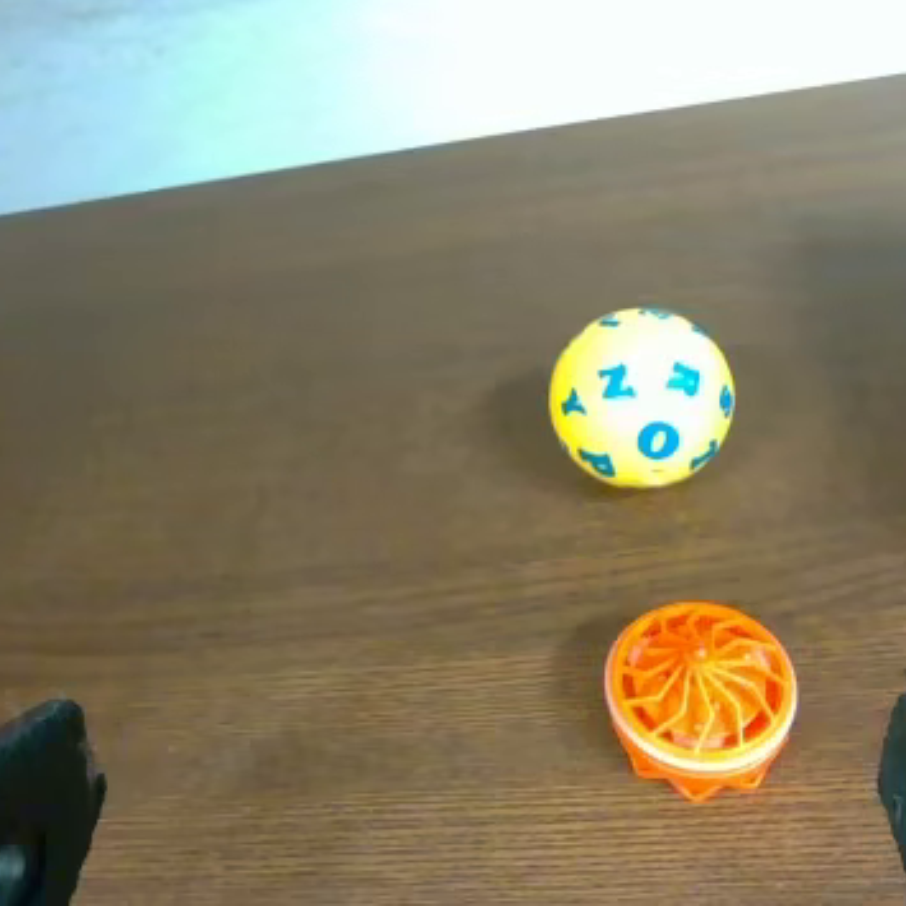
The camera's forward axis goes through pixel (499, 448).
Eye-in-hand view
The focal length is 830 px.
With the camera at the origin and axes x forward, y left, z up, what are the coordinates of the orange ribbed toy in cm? (22.5, -5.3, -6.2)
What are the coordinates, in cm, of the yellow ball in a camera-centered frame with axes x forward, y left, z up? (27.4, -4.6, 2.5)
